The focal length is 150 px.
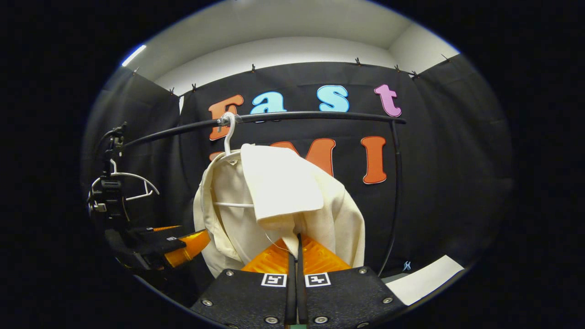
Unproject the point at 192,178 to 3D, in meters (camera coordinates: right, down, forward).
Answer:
(-0.777, 0.095, 0.926)

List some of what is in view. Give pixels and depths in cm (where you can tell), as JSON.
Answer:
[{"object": "white sheet", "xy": [425, 278]}, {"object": "shirt", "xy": [283, 192], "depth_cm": 13.2}]

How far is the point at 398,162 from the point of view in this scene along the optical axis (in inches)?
12.68

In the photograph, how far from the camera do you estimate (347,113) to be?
305 millimetres

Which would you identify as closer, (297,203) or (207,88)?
(297,203)

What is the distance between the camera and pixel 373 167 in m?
0.779

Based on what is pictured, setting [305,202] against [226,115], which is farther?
[226,115]

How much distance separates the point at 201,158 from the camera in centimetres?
93.6

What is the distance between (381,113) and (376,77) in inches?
14.68

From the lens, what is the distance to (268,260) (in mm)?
86

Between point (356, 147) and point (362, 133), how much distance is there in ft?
0.364

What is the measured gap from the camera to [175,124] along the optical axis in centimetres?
87.3

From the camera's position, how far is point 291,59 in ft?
2.929

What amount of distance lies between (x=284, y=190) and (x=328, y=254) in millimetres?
76

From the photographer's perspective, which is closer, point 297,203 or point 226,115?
point 297,203

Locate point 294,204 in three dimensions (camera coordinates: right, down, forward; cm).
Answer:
(0.1, 3.6, 12.3)

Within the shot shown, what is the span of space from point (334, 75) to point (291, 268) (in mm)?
1149

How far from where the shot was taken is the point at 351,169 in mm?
800
